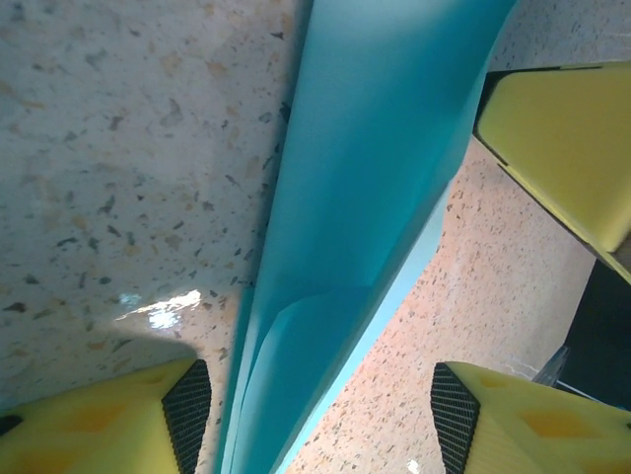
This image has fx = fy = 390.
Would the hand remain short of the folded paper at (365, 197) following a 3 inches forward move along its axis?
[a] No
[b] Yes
a
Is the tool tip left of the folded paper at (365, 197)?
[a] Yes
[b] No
a
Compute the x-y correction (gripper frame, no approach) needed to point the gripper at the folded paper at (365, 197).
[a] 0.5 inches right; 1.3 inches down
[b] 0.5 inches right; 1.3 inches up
b
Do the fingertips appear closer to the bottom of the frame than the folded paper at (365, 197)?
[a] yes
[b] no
a
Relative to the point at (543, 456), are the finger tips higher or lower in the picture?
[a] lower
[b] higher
b
